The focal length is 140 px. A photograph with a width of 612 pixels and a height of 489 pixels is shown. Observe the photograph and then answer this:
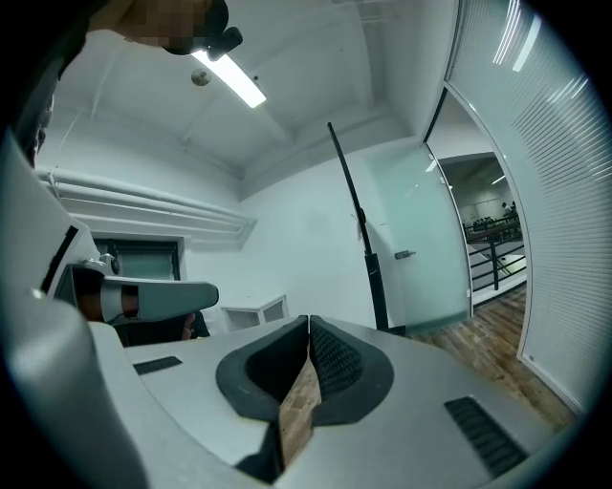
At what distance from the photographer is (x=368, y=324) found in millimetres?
1692

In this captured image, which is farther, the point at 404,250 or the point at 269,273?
the point at 269,273

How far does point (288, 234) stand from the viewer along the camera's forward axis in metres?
2.183

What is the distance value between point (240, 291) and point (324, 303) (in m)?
1.470

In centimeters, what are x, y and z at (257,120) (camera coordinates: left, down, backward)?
(80.6, -199.4, -182.1)

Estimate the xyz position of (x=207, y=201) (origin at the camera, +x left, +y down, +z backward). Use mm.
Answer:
(1616, -698, -2013)

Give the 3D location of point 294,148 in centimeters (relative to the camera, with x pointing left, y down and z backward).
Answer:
(24.9, -171.4, -227.5)

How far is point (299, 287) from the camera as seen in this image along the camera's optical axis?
209.1 cm

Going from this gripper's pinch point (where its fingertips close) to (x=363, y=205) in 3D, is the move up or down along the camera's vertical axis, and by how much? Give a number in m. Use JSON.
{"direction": "up", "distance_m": 0.554}

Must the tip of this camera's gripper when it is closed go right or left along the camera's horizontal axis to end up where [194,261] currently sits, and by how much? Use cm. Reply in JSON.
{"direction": "left", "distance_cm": 157.6}

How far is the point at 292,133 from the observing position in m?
2.251

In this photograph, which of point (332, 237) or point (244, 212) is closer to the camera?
point (332, 237)

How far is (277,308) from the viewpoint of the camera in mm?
2187

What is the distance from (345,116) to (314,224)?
6.491 ft

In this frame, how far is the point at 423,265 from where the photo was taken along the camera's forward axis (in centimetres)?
143.3

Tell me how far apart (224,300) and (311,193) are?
2114mm

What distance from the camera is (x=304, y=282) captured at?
206.1cm

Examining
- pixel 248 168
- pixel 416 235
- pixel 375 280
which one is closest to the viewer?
pixel 375 280

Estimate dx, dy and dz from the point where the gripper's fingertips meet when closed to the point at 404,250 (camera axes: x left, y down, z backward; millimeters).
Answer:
(-1146, 13, -1410)

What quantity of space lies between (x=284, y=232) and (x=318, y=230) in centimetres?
56.1

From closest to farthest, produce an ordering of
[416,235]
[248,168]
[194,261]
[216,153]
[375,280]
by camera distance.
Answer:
1. [375,280]
2. [416,235]
3. [194,261]
4. [216,153]
5. [248,168]

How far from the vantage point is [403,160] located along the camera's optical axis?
1.522 meters

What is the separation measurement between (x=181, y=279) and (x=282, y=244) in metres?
1.598

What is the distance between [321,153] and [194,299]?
8.178 ft

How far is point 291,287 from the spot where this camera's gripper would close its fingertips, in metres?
2.144

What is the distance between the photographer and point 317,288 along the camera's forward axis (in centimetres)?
198.0

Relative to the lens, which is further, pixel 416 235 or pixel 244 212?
pixel 244 212
